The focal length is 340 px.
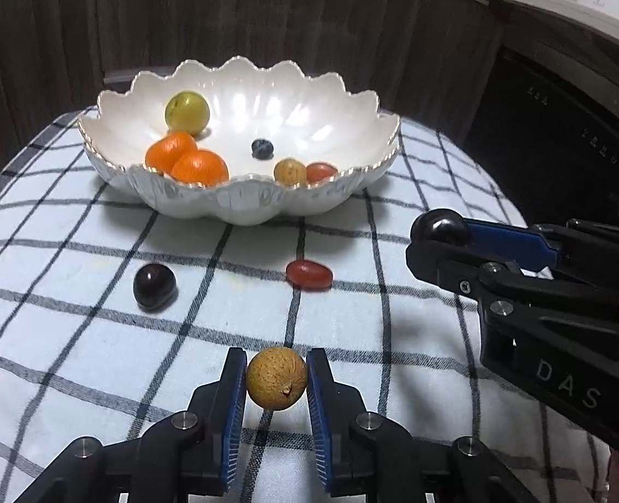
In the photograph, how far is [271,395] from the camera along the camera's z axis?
99 mm

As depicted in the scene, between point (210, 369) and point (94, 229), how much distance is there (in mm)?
151

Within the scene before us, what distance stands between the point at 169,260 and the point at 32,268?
0.110 m

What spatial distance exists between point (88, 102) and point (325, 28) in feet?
2.134

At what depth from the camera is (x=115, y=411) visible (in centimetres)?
13.6

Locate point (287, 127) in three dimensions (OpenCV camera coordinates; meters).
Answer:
(-0.023, -0.141, 0.363)

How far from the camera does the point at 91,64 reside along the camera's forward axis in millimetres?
634

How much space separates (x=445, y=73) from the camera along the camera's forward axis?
726mm

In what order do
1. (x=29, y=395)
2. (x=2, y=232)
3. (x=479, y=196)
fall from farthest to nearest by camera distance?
(x=479, y=196)
(x=2, y=232)
(x=29, y=395)

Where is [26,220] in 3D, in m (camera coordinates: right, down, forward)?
(-0.243, -0.032, 0.213)

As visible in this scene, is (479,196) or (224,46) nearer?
(479,196)

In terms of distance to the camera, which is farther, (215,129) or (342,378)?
(215,129)

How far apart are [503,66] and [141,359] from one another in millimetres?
886

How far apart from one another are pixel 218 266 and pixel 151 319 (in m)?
0.059

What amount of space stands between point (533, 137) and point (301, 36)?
554 millimetres

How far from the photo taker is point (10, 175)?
0.808 ft

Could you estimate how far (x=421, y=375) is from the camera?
18.2 centimetres

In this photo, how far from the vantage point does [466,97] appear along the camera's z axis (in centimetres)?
76.9

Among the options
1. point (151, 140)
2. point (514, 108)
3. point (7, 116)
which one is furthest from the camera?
point (7, 116)

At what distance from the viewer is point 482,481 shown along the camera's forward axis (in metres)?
0.050

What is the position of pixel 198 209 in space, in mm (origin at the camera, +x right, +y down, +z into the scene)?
(-69, -27, 202)

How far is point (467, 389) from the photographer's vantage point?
177 millimetres

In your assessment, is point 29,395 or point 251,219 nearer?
point 29,395
